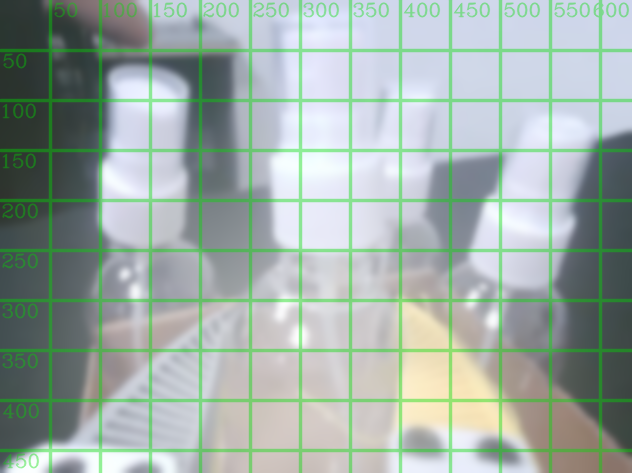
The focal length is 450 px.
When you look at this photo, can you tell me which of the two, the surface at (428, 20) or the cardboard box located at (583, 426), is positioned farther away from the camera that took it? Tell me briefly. Looks like the surface at (428, 20).
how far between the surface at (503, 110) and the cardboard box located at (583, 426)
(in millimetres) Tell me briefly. Just about 831 mm.
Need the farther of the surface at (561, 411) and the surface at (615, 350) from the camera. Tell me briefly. The surface at (615, 350).
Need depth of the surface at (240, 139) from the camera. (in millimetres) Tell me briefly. Around 1927 mm.
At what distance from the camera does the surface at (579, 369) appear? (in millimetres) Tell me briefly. 251 mm or so.
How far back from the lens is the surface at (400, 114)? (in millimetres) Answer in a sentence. Its depth is about 130 mm.
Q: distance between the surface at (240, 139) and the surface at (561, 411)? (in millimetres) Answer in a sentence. I get 1874 mm.
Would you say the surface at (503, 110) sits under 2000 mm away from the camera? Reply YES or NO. YES
